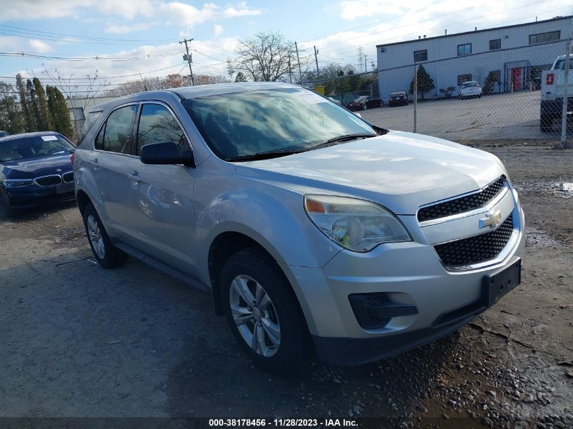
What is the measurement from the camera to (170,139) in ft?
12.5

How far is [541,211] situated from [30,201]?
8518 mm

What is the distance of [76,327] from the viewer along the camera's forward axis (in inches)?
164

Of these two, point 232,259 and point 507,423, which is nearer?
point 507,423

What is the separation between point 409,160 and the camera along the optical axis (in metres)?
3.05

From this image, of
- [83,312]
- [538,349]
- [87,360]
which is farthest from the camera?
[83,312]

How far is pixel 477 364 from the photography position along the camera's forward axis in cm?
298

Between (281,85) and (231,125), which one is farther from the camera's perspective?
(281,85)

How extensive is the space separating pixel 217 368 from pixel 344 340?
1155 mm

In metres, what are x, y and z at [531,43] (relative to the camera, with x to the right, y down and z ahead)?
(23.39, -16.35, 45.38)

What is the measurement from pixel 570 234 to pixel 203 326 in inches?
151

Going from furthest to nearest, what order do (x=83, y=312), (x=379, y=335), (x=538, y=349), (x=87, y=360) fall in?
(x=83, y=312)
(x=87, y=360)
(x=538, y=349)
(x=379, y=335)

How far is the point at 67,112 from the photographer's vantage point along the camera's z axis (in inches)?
1219

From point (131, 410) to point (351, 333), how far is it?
58.9 inches

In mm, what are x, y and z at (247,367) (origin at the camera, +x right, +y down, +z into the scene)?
(-264, 1045, 3248)

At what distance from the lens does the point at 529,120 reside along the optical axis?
54.5 ft

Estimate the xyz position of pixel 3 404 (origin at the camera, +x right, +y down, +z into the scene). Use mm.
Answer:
(-1866, 1258, 3143)

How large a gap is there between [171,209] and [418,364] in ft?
6.87

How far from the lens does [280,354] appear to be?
9.36ft

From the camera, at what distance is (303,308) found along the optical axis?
2609mm

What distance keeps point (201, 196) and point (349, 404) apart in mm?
1638

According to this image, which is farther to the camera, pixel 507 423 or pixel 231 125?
pixel 231 125

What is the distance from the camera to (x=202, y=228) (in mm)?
3287
